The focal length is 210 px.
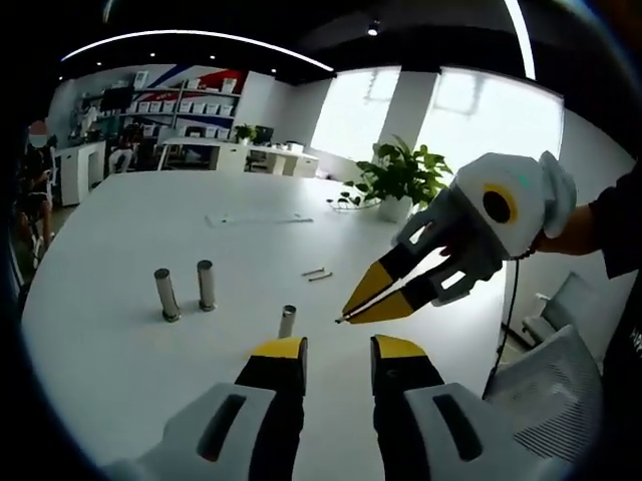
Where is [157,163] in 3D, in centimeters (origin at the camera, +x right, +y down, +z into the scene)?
(-304.0, -139.7, 255.1)

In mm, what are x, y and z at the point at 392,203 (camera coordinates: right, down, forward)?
(241, -164, 831)

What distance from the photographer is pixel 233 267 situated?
0.32 meters

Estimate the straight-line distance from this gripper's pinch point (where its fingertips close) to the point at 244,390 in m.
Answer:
0.07

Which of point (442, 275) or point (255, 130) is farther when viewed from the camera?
point (255, 130)

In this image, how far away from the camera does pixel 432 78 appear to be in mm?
2050

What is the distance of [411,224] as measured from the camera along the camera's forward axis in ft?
0.52

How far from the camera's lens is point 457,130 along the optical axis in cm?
203.1

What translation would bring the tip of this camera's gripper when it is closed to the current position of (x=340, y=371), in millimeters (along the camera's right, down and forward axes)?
(5, 88, 99)

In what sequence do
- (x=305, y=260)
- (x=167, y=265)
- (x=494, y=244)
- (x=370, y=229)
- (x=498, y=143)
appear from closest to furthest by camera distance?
(x=494, y=244), (x=167, y=265), (x=305, y=260), (x=370, y=229), (x=498, y=143)

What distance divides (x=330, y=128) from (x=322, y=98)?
900 mm

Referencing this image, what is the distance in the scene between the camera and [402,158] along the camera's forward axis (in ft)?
2.64

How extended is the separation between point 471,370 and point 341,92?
15.060 feet

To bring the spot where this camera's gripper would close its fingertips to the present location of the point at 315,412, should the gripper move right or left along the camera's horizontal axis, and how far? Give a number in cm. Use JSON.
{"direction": "left", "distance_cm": 2.1}

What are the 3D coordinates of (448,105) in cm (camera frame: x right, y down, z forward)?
(151.0, -181.3, 204.0)

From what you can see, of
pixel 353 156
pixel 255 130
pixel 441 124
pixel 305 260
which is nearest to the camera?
pixel 305 260

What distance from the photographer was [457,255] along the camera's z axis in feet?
0.48

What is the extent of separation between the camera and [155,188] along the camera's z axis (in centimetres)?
50.0

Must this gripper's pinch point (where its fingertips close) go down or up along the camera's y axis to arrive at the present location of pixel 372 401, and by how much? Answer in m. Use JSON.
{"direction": "down", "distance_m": 0.114}

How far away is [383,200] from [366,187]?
3.94 inches

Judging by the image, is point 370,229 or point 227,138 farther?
point 227,138

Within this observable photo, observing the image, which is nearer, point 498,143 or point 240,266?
point 240,266

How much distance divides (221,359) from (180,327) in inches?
2.62

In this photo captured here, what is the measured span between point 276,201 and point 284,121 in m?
5.34

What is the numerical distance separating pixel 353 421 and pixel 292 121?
5618 millimetres

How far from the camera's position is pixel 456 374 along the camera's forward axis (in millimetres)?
235

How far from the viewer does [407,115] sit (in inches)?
96.66
